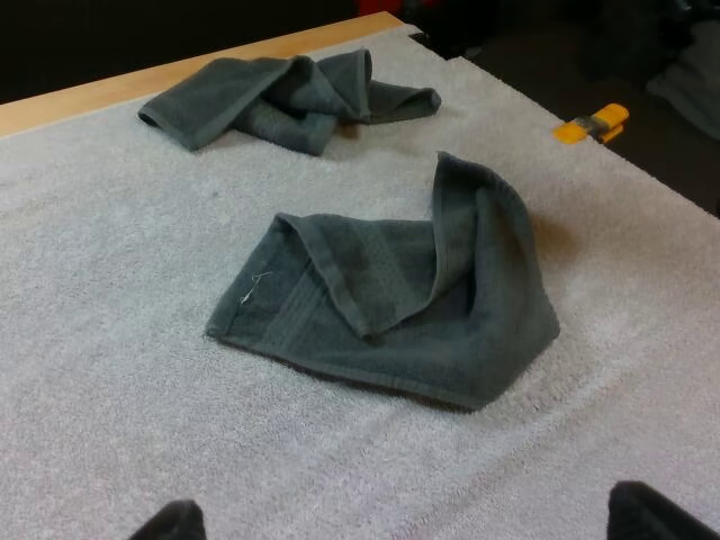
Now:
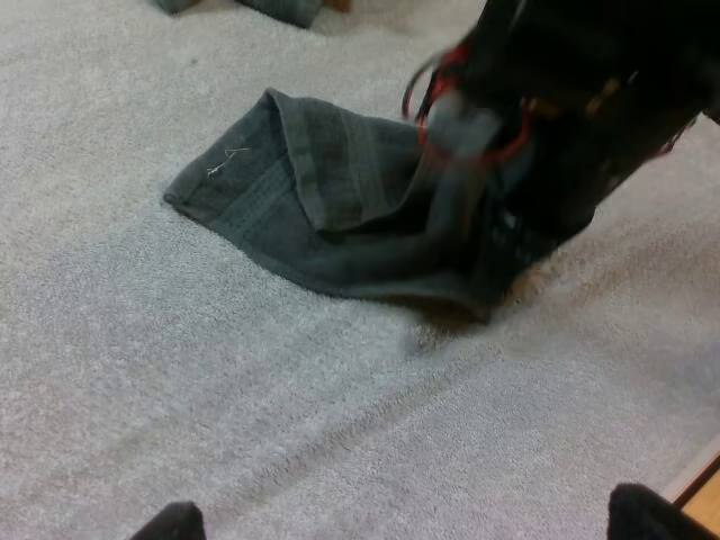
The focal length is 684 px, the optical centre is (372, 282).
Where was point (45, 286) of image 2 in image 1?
[77, 421]
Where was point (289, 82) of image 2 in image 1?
[304, 207]
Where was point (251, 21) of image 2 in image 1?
[267, 153]
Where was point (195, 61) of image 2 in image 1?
[216, 193]
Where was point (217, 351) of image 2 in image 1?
[243, 477]
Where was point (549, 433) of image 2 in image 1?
out of view
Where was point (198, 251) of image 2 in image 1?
[222, 376]
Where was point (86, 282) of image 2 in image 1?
[115, 415]
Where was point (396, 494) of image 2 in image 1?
out of view
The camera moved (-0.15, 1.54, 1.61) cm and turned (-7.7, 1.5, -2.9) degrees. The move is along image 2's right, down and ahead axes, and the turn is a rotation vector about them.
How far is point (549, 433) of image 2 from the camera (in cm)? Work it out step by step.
In image 1: out of view, so can't triangulate
Depth ≈ 41.7 cm
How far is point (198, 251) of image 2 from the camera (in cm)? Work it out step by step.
In image 1: (222, 376)
Lens distortion: small
With the camera's turn undone = (222, 376) rotated by (7.7, -1.5, 2.9) degrees = (202, 276)
Parallax in y = 276 - 251 = 25 px
Pixels from centre = 276 - 282 = -6 px
Depth = (focal length · move down - pixels from centre · move ahead) / parallax = (684 · 1.54 - (-6) · 1.61) / 25 = (1053.36 - (-9.66)) / 25 = 1063.02 / 25 = 42.5 cm
